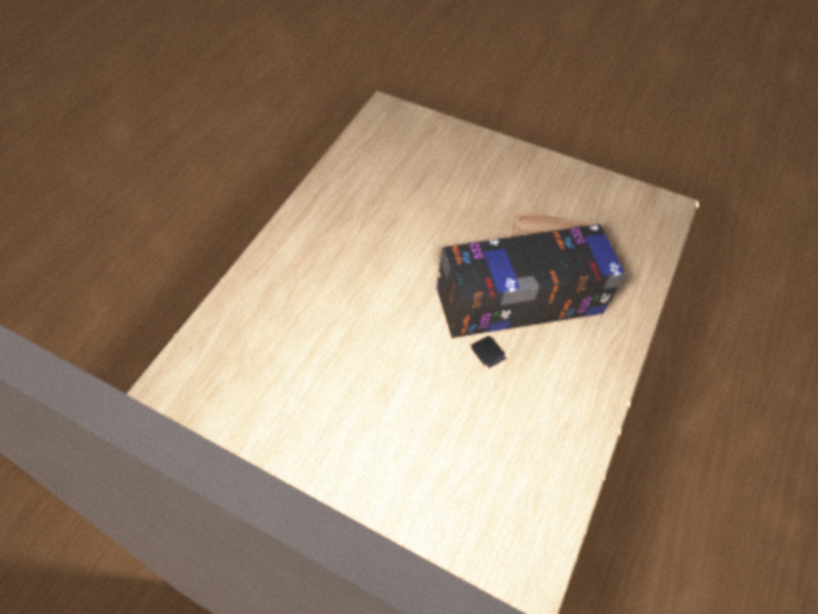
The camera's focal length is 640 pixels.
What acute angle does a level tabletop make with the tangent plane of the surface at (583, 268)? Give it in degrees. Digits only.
0
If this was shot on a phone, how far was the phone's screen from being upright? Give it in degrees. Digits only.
56
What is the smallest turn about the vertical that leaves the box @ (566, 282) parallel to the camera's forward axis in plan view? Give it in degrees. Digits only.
73
